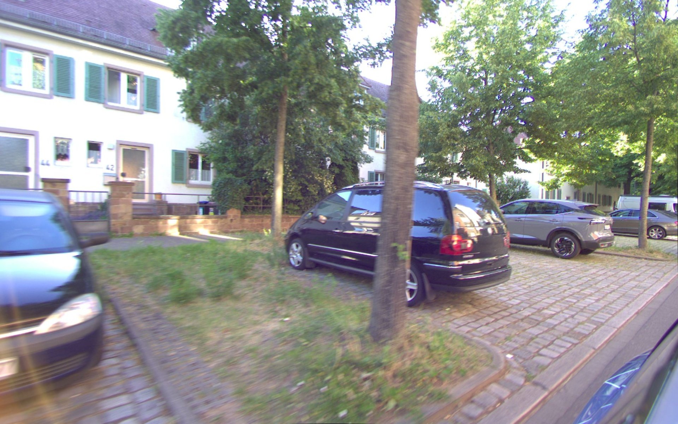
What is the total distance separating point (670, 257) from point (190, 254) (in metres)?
12.8

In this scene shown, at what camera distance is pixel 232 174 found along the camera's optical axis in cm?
1268

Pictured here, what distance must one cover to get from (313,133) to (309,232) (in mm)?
4464

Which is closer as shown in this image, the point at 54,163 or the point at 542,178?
the point at 54,163

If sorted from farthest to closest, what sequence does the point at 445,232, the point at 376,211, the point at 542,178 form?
the point at 542,178
the point at 376,211
the point at 445,232

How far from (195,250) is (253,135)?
660 centimetres

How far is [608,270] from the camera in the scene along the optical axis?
26.0ft

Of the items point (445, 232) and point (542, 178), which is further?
point (542, 178)

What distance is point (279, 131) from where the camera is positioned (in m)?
9.12

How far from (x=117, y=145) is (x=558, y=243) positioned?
50.3ft

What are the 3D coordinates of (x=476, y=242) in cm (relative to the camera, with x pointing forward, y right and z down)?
(477, 194, 46)

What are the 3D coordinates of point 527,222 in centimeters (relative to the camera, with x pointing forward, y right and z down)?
(1060, 584, 42)

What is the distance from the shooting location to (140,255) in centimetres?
641

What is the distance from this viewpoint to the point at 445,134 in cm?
1424

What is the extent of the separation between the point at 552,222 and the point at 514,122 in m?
5.48

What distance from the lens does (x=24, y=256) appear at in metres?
2.76

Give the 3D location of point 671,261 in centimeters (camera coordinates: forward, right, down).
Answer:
(955, 918, 140)

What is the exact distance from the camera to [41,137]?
1189 cm

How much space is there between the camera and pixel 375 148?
22396mm

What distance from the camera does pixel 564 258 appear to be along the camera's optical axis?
31.1 ft

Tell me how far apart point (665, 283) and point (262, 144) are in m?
10.9

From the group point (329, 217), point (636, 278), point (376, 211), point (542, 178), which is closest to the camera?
point (376, 211)

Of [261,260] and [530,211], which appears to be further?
[530,211]
